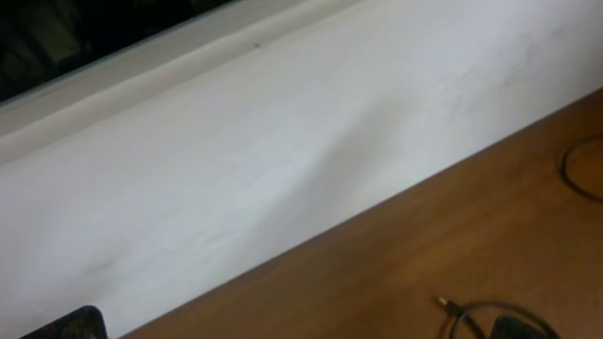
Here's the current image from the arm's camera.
- Tell which is farther away: the surface at (151, 126) or the surface at (369, 96).
= surface at (369, 96)
- what is distance of the surface at (401, 254) to the camera
Report lengths in m. Round it. Leave out the unit.
= 0.62
- What distance separates the surface at (199, 27) from the camera (m)? Round it. Leave out the unit.
= 0.41
- Using depth, how far is the surface at (151, 126) from the surface at (273, 5) (m)? Round it. Leave out the unit.
= 0.17
